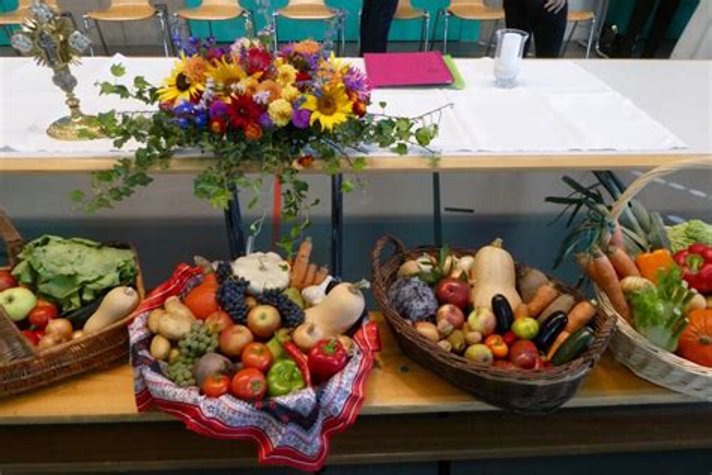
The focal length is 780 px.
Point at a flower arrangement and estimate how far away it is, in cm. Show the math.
Position in the image: (251, 122)
Opposite edges: (107, 134), (434, 113)
Size in pixels = sqrt((434 - 107)**2 + (134 - 113)**2) = 328 px
True size ~ 75.5 cm
Depth = focal length * true size / size in pixels = 780 * 75.5 / 328 = 179.5 cm
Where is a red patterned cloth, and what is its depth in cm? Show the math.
Position in the image: (256, 421)
Opposite edges: (132, 358), (349, 424)
Size in pixels = sqrt((349 - 132)**2 + (424 - 358)**2) = 227 px
True size ~ 44.1 cm
Depth = focal length * true size / size in pixels = 780 * 44.1 / 227 = 151.5 cm
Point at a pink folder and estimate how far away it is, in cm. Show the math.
Position in the image: (407, 69)
Opposite edges: (367, 68), (449, 71)
Size in pixels = sqrt((449 - 367)**2 + (71 - 68)**2) = 82 px
True size ~ 24.9 cm
Depth = focal length * true size / size in pixels = 780 * 24.9 / 82 = 236.9 cm
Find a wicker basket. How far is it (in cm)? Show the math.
Position in the image: (478, 375)
Opposite edges: (373, 290), (574, 393)
Size in pixels = sqrt((574 - 373)**2 + (393 - 290)**2) = 226 px
True size ~ 45.4 cm
Depth = focal length * true size / size in pixels = 780 * 45.4 / 226 = 156.7 cm
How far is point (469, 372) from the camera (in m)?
1.56
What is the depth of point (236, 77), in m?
1.78
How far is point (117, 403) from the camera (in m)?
1.65
